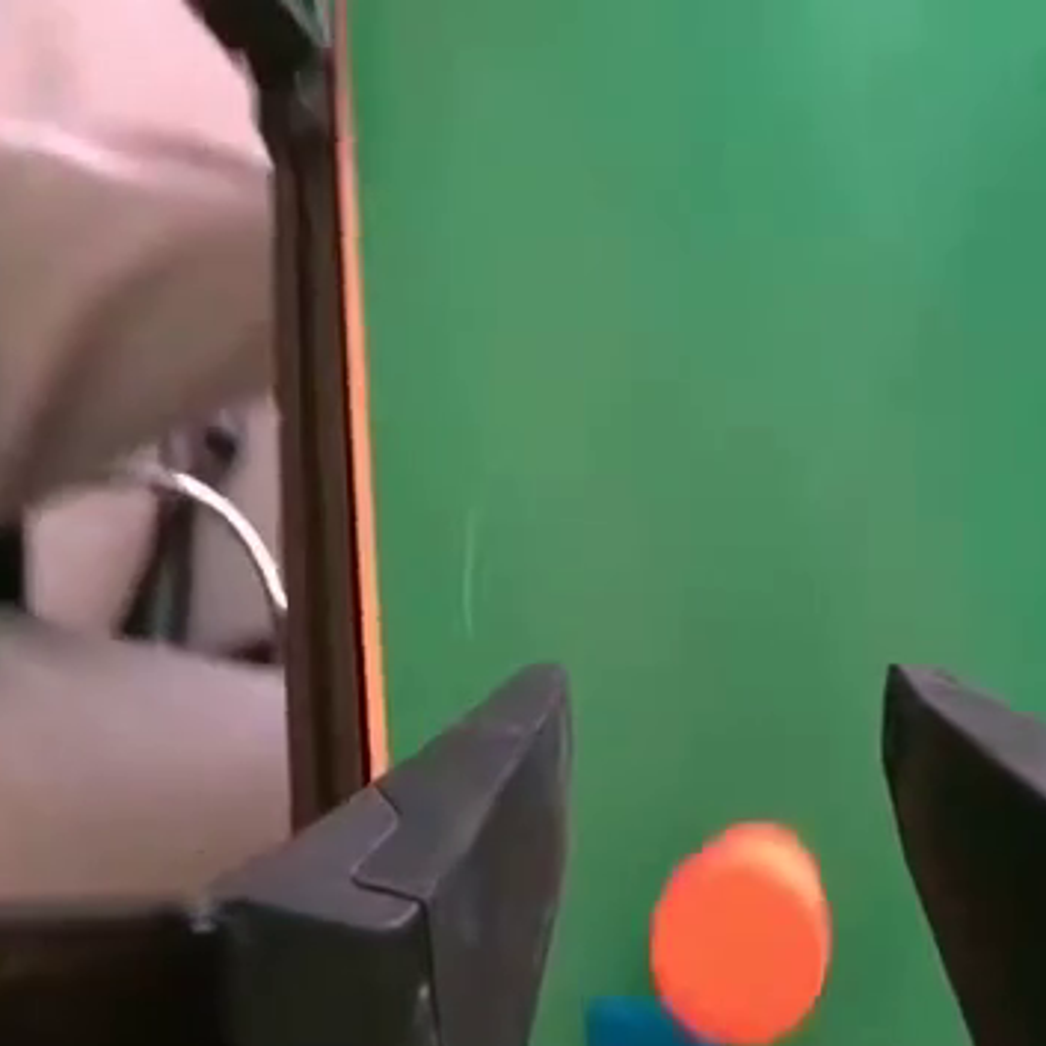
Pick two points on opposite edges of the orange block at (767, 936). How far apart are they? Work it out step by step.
Actual span ≈ 3.0 cm
Edge pixels: (650, 936), (831, 936)
Span in pixels = 831 - 650 = 181 px
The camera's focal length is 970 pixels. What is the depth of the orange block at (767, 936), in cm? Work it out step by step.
Distance from the camera = focal length × actual span / span in pixels = 970 × 3.0 / 181 = 16.1 cm
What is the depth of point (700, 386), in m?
0.249
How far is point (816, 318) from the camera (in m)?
0.248
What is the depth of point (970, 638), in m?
0.224
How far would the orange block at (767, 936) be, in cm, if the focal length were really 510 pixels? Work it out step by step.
Distance from the camera = focal length × actual span / span in pixels = 510 × 3.0 / 181 = 8.5 cm
